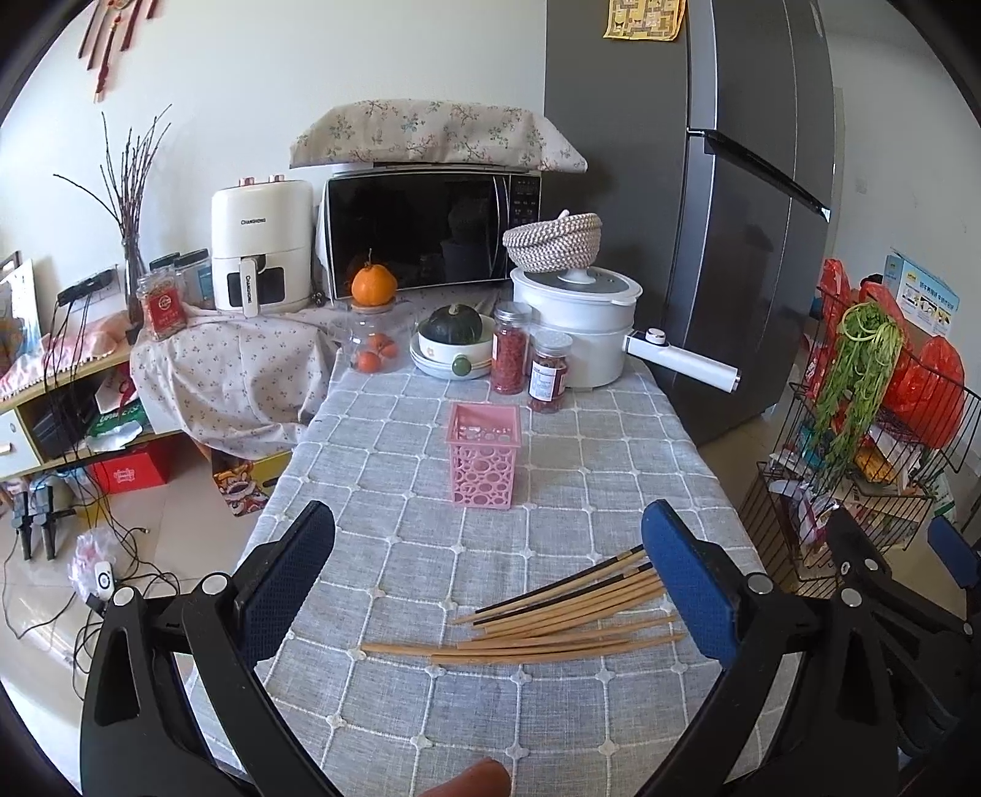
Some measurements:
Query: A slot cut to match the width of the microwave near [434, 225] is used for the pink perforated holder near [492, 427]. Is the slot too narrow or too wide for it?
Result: too wide
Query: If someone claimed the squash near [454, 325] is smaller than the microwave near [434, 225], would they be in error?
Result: no
